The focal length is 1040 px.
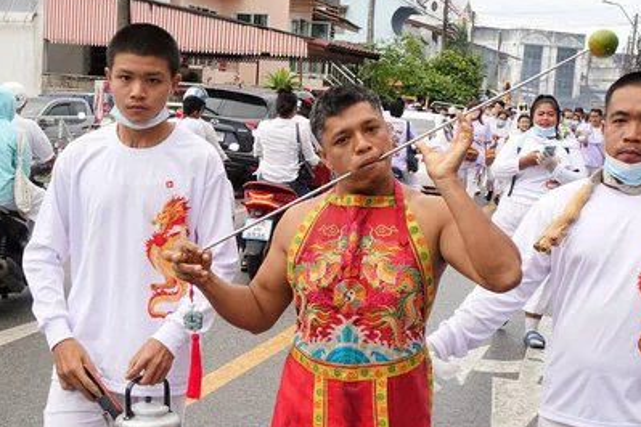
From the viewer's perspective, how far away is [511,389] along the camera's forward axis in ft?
22.2

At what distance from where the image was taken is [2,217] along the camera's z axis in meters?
8.18

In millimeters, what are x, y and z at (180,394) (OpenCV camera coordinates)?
(-452, 585, 3383)

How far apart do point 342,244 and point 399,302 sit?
0.71 ft

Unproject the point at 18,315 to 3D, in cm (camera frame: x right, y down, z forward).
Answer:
(-244, 83, 849)

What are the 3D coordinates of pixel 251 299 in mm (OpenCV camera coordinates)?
(-196, 244, 2961)

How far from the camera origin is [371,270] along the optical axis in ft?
8.99

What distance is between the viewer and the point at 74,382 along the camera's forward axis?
315 centimetres

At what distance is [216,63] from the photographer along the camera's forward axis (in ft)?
114

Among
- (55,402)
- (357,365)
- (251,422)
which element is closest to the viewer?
(357,365)

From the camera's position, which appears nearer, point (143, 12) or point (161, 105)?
point (161, 105)

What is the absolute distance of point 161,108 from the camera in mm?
3434

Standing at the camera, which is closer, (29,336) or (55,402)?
(55,402)

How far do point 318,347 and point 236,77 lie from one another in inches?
1330

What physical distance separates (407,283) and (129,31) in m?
1.36

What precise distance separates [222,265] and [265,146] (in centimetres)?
753

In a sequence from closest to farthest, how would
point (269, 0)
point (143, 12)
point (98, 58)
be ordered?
point (143, 12) → point (98, 58) → point (269, 0)

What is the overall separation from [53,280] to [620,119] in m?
1.88

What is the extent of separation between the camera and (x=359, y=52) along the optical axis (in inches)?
1414

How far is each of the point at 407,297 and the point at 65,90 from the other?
25.8 meters

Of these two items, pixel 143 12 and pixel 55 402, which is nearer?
pixel 55 402

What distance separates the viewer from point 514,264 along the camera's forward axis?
265 cm

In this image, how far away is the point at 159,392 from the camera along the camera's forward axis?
328cm
